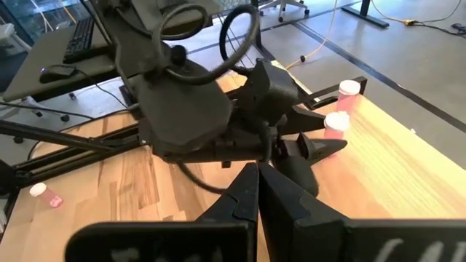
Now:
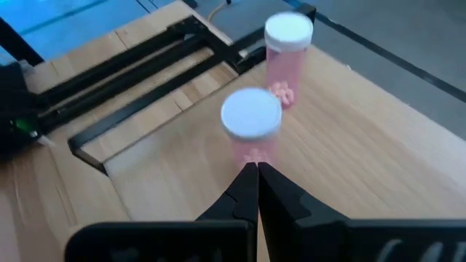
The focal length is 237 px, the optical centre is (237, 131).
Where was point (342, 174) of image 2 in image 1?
[367, 152]
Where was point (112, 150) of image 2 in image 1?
hidden
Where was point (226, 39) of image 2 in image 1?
[307, 89]
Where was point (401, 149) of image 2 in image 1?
[400, 147]
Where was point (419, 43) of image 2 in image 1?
out of view
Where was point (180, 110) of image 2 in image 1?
hidden
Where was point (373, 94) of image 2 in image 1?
[392, 123]
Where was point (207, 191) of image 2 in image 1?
hidden
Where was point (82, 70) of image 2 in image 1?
hidden
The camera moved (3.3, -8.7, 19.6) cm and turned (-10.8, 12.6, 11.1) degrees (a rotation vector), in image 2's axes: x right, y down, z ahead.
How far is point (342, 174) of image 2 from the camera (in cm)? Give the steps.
In image 1: (367, 152)
Lens distortion: small
Without the rotation = (367, 152) rotated by (10.8, -12.6, -11.1) degrees = (304, 89)
Parallax in y = 89 - 174 = -85 px
Pixels from centre = 89 - 131 = -42 px
Depth = (focal length · move down - pixels from centre · move ahead) / parallax = (237 · (-8.7) - (-42) · 19.6) / (-85) = (-2061.9 - (-823.2)) / (-85) = -1238.7 / (-85) = 14.6 cm
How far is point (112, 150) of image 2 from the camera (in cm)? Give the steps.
In image 1: hidden, so can't triangulate
Depth ≈ 34.1 cm
